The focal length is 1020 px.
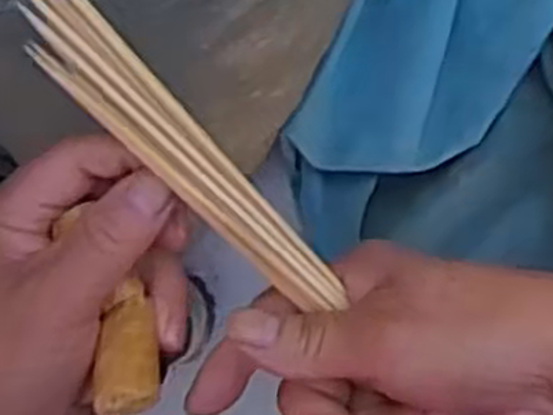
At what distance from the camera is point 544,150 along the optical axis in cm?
75.4

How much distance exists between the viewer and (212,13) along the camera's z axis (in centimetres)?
56.3

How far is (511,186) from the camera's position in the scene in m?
0.759

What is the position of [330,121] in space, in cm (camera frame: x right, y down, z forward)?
(4.1, -6.5, 76.4)

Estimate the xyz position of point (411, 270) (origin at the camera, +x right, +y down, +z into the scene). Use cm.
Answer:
(4.5, 2.1, 33.4)

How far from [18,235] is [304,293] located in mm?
98

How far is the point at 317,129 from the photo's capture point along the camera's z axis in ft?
2.508

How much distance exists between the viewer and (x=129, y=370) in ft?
1.121

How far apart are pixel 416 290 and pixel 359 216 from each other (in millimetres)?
453

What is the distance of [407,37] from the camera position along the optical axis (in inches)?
29.61

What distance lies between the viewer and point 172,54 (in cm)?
56.4

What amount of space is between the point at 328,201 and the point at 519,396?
0.462 metres

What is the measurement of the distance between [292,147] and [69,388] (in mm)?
444

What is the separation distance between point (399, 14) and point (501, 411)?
1.530 feet

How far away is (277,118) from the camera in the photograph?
27.82 inches

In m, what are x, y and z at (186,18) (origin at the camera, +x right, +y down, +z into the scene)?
(-0.049, -0.102, 0.552)

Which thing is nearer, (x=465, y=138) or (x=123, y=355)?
(x=123, y=355)

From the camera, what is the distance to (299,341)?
0.340 meters

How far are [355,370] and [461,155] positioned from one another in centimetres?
45.3

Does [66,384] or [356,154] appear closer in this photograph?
[66,384]

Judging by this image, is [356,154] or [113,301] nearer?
[113,301]
